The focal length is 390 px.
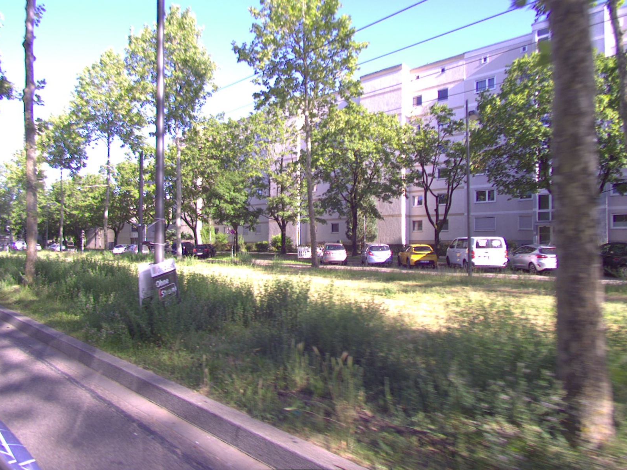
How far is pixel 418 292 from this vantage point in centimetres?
942

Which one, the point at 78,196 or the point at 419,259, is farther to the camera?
the point at 78,196

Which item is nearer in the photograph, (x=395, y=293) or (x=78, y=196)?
(x=395, y=293)

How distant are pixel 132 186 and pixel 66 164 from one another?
45.1ft

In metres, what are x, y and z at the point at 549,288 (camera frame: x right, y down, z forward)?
(6.08, 1.35, 10.19)

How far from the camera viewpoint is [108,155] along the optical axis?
34.8 metres

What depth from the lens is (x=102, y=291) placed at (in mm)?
8475

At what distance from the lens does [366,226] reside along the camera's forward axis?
4181 cm

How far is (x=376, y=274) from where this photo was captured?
14.9 m

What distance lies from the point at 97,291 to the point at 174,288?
1542 millimetres

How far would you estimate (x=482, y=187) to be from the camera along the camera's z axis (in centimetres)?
3966

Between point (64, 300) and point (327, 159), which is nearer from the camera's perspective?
point (64, 300)

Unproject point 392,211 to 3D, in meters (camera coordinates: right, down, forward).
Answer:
(8.81, -2.52, 43.74)

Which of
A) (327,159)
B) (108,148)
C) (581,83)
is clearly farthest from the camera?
(108,148)

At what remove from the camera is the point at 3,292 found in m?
9.74

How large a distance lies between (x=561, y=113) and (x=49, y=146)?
49.6 meters

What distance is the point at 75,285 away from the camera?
8529 mm

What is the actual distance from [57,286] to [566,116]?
35.9 feet

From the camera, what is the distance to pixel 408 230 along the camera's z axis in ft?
145

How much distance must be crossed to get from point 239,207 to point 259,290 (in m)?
27.4

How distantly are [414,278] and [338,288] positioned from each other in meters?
3.53

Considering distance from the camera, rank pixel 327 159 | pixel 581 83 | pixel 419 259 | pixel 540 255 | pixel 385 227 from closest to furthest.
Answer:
pixel 581 83 < pixel 540 255 < pixel 419 259 < pixel 327 159 < pixel 385 227

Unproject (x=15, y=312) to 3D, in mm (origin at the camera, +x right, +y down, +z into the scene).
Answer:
(-5730, 1445, 7409)
